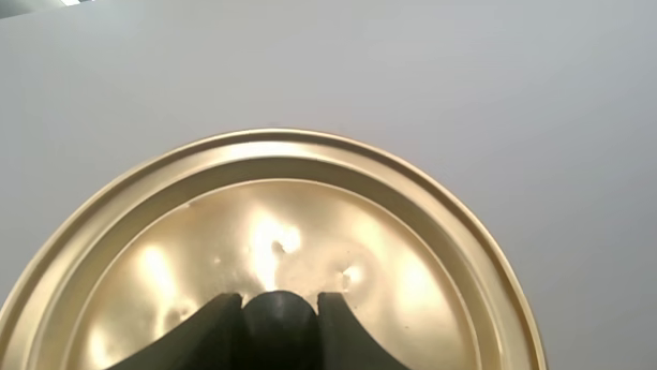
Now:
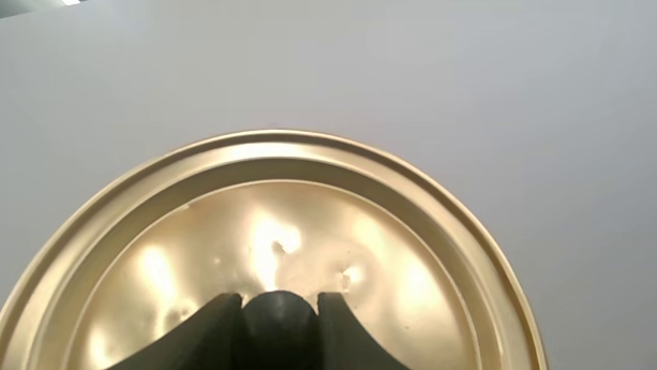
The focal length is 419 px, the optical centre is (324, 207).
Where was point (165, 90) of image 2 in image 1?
[165, 90]
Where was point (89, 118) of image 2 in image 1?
[89, 118]
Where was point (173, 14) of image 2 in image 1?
[173, 14]
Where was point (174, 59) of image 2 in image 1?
[174, 59]
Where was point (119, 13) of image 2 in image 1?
[119, 13]
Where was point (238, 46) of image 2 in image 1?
[238, 46]
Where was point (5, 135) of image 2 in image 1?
[5, 135]
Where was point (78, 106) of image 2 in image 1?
[78, 106]
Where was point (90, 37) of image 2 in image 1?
[90, 36]
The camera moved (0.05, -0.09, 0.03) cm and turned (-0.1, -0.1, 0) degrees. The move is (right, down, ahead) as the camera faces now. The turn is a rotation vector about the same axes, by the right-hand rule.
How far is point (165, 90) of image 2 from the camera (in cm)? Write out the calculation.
Match in image 1: (165, 90)
Lens distortion: small
Without the rotation = (165, 90) rotated by (0.1, 0.1, 0) degrees = (166, 89)
Parallax in x = 166 - 165 = 1 px, too small to triangulate
Depth by eye ≈ 40.8 cm
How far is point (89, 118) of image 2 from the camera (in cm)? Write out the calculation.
Match in image 1: (89, 118)
Lens distortion: small
Without the rotation = (89, 118) rotated by (0.1, 0.1, 0) degrees = (90, 117)
Parallax in x = 90 - 89 = 1 px, too small to triangulate
Depth by eye ≈ 40.1 cm
